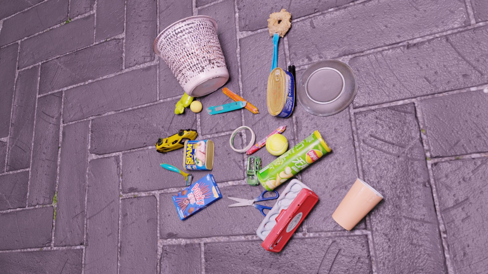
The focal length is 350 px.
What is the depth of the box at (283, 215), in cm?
97.2
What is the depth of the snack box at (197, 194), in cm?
112.2
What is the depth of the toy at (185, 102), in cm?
120.9
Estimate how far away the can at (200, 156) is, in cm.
113.4
